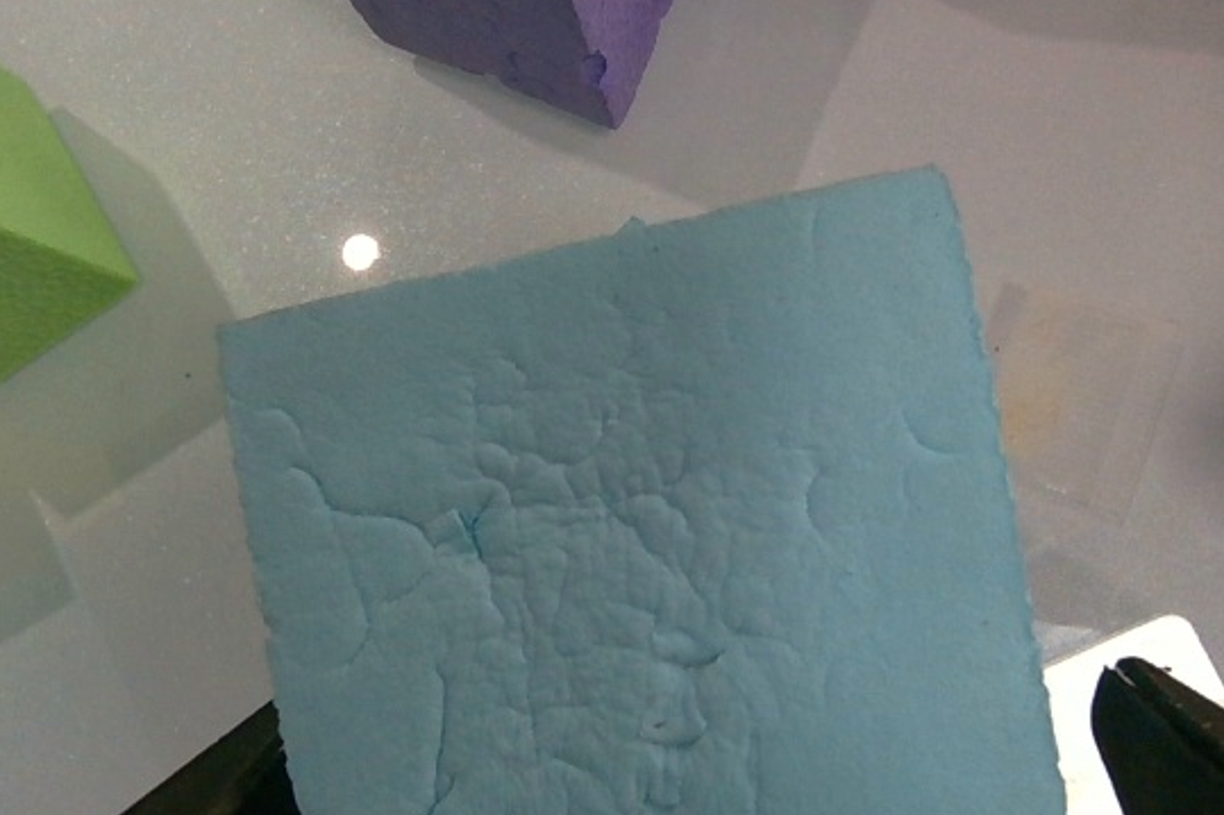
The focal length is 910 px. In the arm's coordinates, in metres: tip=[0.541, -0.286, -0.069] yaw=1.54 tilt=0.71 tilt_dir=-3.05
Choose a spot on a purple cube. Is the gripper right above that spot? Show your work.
Purple cube: at (550, 14)
Where the gripper would land: (722, 684)
Offset right in the picture ≈ -0.029 m
Offset up in the picture ≈ 0.110 m
Picture right, in the arm's axes = (cos(yaw), sin(yaw)) = (cos(1.54), sin(1.54)) = (0.031, 1.000)
Picture up, in the arm's axes = (-sin(yaw), cos(yaw)) = (-1.000, 0.031)
Move = offset right × picture right + offset up × picture up = -0.029 × (0.031, 1.000) + 0.110 × (-1.000, 0.031) = (-0.111, -0.026) m
Goal = tip + move = (0.541, -0.286) + (-0.111, -0.026) = (0.430, -0.312) m
Length of the move = √((-0.111)² + (-0.026)²) = 0.114 m
Lined up (within 0.02 m)? 0.114 ≥ 0.02, so no
